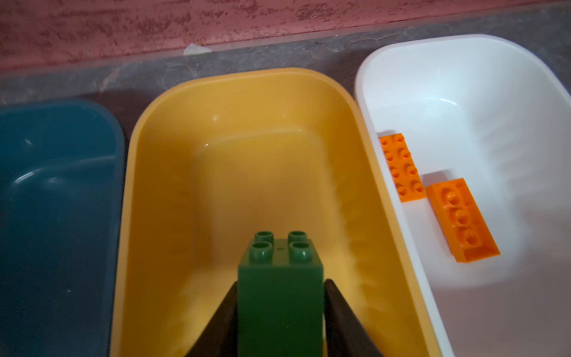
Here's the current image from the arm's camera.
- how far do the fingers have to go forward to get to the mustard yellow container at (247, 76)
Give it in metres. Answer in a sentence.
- To be level with the mustard yellow container at (247, 76), the gripper must still advance 0.113 m.
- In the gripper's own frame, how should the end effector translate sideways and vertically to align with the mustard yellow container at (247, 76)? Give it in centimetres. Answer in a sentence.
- To line the gripper up with the mustard yellow container at (247, 76) in its own frame, it should move 2.6 cm left and 8.2 cm up.
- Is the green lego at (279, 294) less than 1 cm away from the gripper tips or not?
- no
